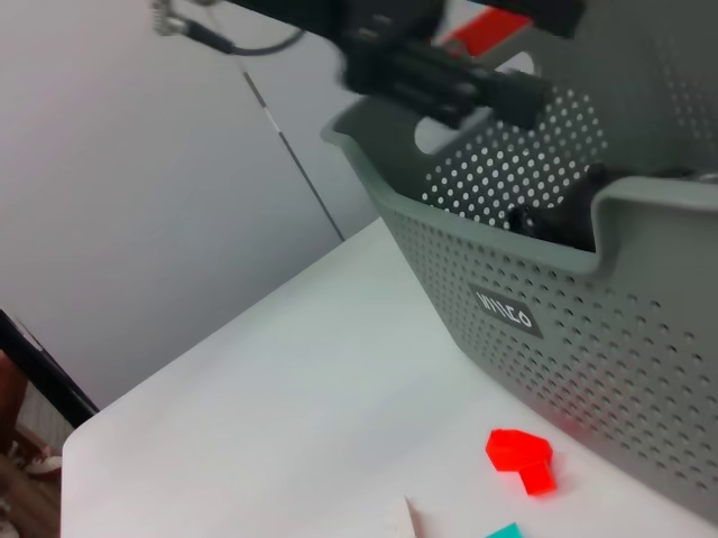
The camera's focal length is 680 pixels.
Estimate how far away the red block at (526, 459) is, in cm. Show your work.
Actual size ≈ 4.4 cm
Edge pixels: (491, 432), (552, 478)
Apparent size = √((552 - 491)² + (478 - 432)²) = 76 px
Distance from the camera = focal length × actual size / apparent size = 680 × 4.4 / 76 = 39.4 cm
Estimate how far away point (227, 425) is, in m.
0.589
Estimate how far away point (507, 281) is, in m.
0.318
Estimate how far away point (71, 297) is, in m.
0.840
